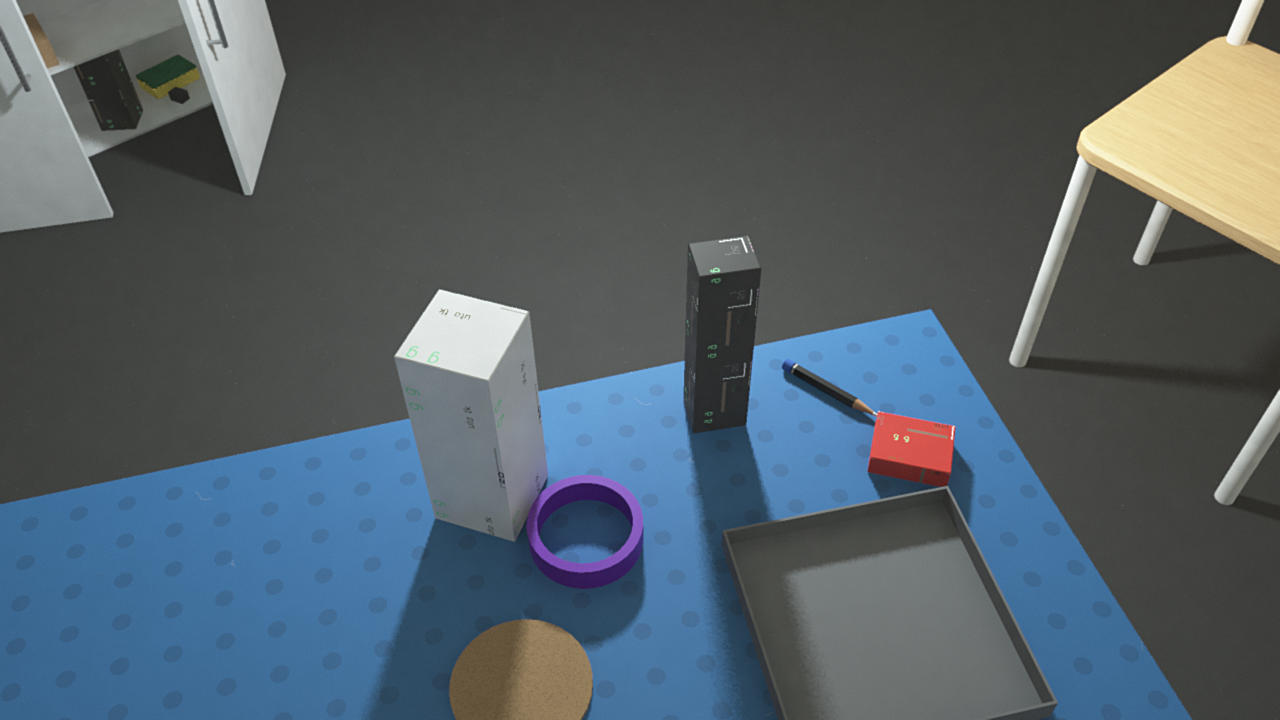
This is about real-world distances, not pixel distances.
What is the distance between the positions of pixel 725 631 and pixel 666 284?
1.25 metres

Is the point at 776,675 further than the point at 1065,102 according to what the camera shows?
No

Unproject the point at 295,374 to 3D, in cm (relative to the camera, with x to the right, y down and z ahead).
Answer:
(-58.6, 2.5, 191.1)

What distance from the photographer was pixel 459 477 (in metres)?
0.86

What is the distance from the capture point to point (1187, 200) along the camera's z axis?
4.901ft

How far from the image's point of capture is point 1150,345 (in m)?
1.94

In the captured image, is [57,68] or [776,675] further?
[57,68]

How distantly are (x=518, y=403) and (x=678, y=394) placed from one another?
21.7 cm

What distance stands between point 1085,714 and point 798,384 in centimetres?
35.9

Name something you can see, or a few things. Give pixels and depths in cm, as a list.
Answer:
- box [720,332]: 88.6 cm

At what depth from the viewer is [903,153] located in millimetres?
2307

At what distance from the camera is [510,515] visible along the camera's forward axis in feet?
2.87

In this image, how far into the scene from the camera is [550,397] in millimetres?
1004

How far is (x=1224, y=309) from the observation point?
78.56 inches

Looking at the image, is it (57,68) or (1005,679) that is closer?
(1005,679)

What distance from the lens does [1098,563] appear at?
1.65 metres

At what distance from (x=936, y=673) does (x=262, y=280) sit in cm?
159.2

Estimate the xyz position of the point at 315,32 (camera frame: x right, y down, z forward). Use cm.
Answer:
(-76.2, -77.0, 264.0)
